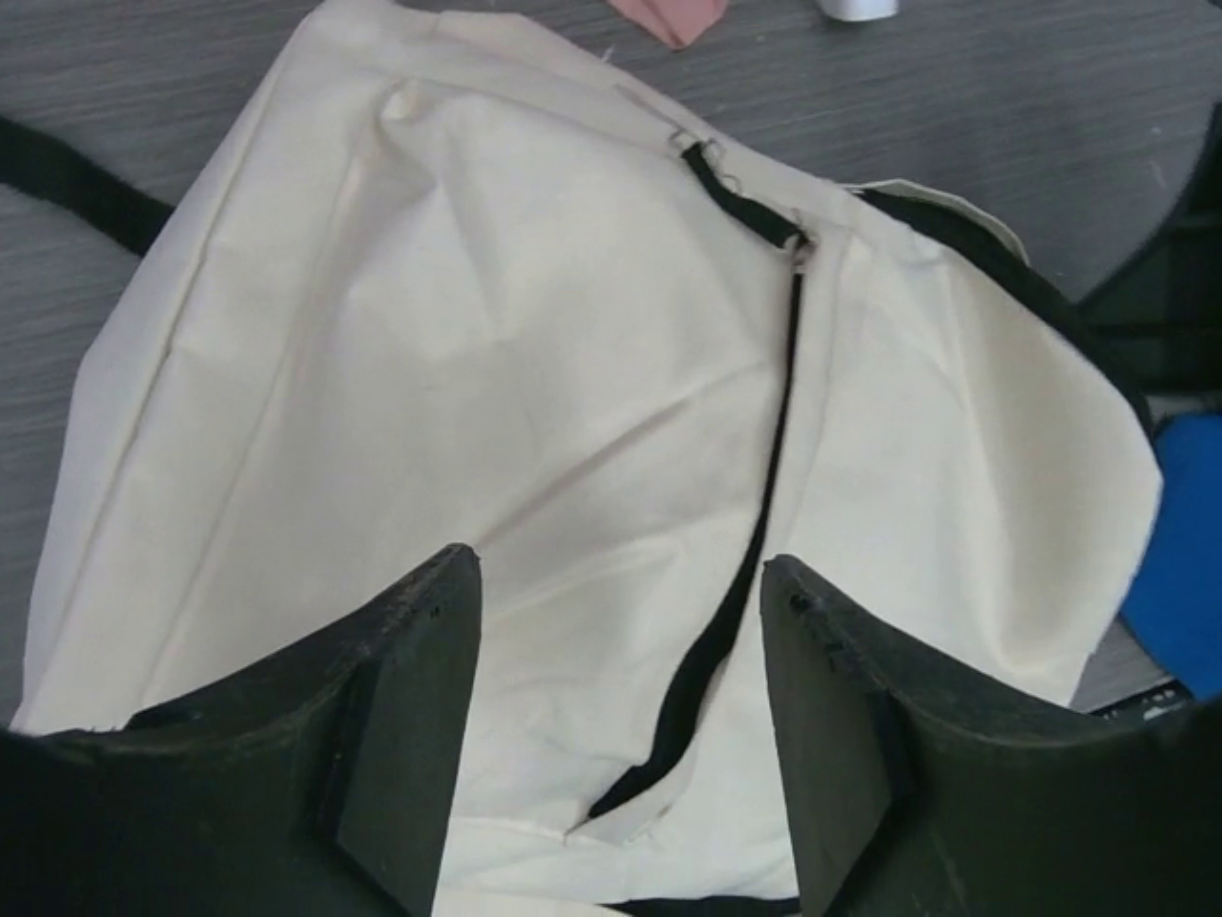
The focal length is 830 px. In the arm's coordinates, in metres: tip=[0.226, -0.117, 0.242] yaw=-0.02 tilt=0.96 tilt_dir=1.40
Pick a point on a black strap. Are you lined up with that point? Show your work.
Black strap: pixel (27, 161)
Spot straight below the gripper: (550, 546)
Gap right in the picture ≈ -0.202 m
Gap up in the picture ≈ 0.154 m
Picture right, in the arm's axes = (cos(yaw), sin(yaw)) = (cos(-0.02), sin(-0.02)) = (1.000, -0.020)
Picture up, in the arm's axes = (-sin(yaw), cos(yaw)) = (0.020, 1.000)
Move = gap right * picture right + gap up * picture up = -0.202 * (1.000, -0.020) + 0.154 * (0.020, 1.000) = (-0.199, 0.158) m
Goal = tip + move = (0.226, -0.117) + (-0.199, 0.158) = (0.027, 0.041) m
Distance to move = sqrt((-0.199)^2 + 0.158^2) = 0.254 m
Lined up (within 0.02 m)? 0.254 >= 0.02, so no
